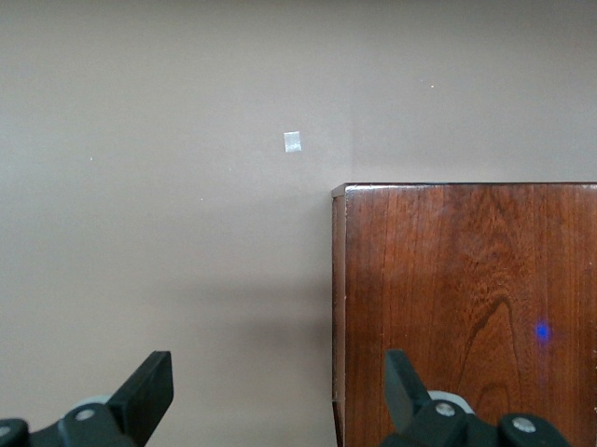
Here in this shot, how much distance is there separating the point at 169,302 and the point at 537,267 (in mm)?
503

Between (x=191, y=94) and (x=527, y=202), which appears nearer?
(x=527, y=202)

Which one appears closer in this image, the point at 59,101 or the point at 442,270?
the point at 442,270

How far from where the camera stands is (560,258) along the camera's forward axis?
353 mm

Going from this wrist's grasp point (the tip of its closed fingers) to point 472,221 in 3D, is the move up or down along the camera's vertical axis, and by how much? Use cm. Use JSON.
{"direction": "up", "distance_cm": 6.8}

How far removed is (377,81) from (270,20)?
7.33 inches

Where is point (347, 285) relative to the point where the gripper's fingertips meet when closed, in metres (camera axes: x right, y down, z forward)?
(0.056, -0.005, 0.193)

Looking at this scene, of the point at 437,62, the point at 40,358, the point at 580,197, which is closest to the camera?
the point at 580,197

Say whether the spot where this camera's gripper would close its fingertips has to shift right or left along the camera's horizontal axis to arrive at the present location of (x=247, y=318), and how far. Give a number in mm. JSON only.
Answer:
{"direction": "left", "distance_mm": 75}

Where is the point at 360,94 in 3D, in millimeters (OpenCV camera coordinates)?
(90, -204, 551)

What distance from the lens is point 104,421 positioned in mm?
107

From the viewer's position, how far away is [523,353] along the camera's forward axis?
36.0 centimetres

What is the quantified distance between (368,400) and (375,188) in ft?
0.70

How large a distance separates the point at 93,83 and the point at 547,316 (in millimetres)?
675

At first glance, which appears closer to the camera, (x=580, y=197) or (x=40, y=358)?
(x=580, y=197)

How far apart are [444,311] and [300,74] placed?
39.7 cm

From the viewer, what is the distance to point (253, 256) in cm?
57.0

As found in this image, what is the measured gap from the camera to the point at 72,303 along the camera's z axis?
578 mm

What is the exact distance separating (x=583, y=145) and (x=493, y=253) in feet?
1.15

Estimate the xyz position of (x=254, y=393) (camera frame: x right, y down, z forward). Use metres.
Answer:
(-0.077, 0.270, 0.584)

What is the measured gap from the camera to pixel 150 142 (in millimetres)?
559

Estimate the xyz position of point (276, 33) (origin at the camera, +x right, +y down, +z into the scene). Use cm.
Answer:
(-3.8, -29.6, 54.6)

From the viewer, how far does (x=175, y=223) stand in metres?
0.57

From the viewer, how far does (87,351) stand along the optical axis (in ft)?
1.91

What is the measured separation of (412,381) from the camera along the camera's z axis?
0.12 m

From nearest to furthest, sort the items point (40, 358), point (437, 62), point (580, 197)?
point (580, 197)
point (437, 62)
point (40, 358)

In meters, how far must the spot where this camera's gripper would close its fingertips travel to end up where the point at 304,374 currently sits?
0.45
